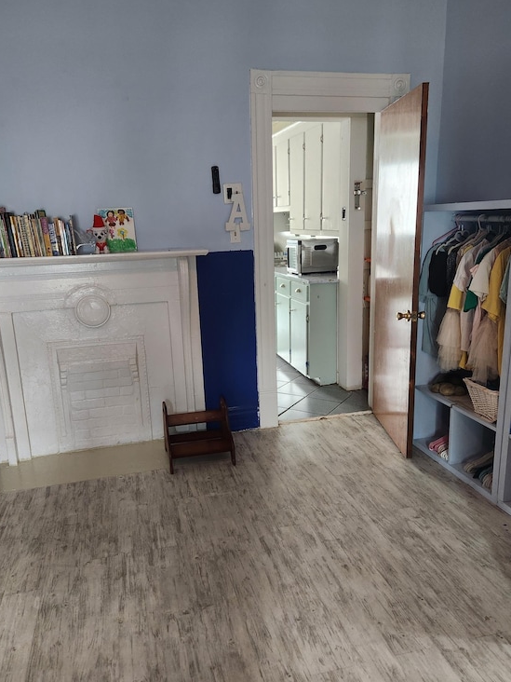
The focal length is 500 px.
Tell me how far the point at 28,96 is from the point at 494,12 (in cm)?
261

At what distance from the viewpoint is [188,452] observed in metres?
3.04

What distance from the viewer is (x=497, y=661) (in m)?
1.68

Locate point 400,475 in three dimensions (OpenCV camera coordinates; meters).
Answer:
(0.84, 0.78, 2.92)

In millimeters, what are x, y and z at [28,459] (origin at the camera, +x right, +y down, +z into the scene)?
(-1471, 769, 3180)

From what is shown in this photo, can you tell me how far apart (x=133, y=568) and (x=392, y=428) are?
1878mm

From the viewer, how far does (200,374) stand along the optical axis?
3.38 meters

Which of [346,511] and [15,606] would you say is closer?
[15,606]

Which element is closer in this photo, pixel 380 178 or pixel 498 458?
pixel 498 458

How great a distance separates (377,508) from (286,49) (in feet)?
8.96

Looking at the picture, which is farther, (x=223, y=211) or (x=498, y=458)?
(x=223, y=211)

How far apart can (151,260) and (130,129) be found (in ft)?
2.55

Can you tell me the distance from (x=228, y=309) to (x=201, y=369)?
0.44 meters

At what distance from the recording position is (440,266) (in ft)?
9.39

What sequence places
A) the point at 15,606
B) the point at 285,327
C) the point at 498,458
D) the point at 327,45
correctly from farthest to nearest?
the point at 285,327 → the point at 327,45 → the point at 498,458 → the point at 15,606

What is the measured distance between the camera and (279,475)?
295 centimetres

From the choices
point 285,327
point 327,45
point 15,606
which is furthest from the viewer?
point 285,327

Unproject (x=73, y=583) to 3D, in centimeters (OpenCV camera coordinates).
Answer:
(-77, 103, 209)

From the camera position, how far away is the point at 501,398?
2.45 meters

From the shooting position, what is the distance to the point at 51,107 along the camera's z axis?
2.85 m

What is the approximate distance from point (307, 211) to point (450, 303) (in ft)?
8.06

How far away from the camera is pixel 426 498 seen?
2.66 meters

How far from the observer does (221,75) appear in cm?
304
